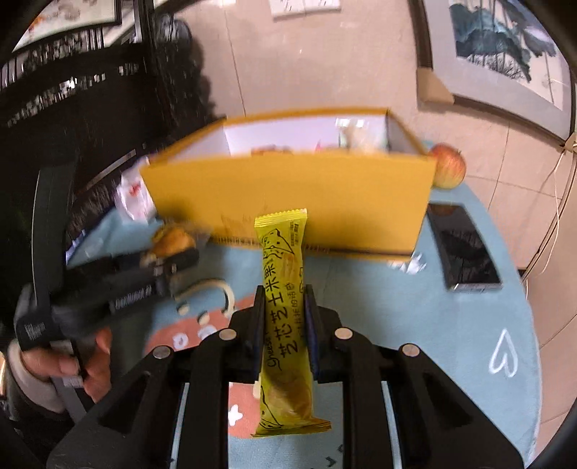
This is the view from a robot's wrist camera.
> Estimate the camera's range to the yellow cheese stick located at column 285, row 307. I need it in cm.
10.4 cm
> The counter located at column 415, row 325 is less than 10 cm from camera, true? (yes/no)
no
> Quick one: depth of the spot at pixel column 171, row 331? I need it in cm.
19.1 cm
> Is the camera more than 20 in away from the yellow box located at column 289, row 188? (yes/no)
no
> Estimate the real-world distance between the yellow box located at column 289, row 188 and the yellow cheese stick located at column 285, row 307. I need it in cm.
11.7 cm
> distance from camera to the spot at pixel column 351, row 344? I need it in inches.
2.7 in
